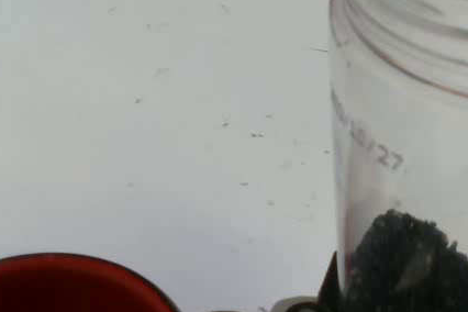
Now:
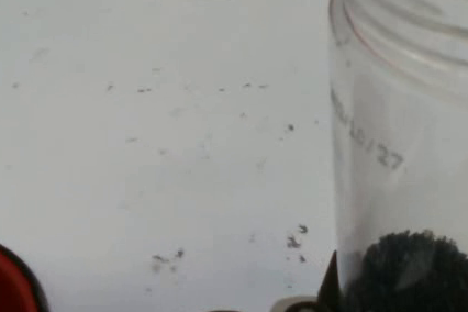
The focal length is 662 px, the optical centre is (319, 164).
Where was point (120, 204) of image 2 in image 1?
[231, 248]
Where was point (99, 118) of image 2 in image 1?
[214, 154]
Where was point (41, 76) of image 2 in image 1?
[161, 97]
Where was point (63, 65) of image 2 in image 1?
[182, 90]
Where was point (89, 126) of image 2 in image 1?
[205, 161]
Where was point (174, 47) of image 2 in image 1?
[285, 97]
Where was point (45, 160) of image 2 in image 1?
[164, 187]
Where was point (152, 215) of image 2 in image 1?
[259, 266]
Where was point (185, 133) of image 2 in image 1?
[292, 189]
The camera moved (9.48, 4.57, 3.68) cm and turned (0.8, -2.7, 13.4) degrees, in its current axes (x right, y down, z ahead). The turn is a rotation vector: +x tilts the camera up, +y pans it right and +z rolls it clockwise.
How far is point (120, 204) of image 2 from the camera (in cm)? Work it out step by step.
Match in image 1: (231, 248)
Lens distortion: small
Without the rotation = (231, 248) rotated by (-0.8, 2.7, -13.4) degrees = (285, 271)
Parallax in x = 285 - 120 = 165 px
Pixels from centre = 285 - 319 = -34 px
Depth = (focal length * move right - pixels from centre * move ahead) / parallax = (662 * 9.48 - (-34) * 3.68) / 165 = (6275.76 - (-125.12)) / 165 = 6400.88 / 165 = 38.8 cm
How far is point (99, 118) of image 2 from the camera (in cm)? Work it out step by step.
Match in image 1: (214, 154)
Lens distortion: small
Without the rotation = (214, 154) rotated by (-0.8, 2.7, -13.4) degrees = (247, 184)
Parallax in x = 247 - 99 = 148 px
Pixels from centre = 247 - 319 = -72 px
Depth = (focal length * move right - pixels from centre * move ahead) / parallax = (662 * 9.48 - (-72) * 3.68) / 148 = (6275.76 - (-264.96)) / 148 = 6540.72 / 148 = 44.2 cm
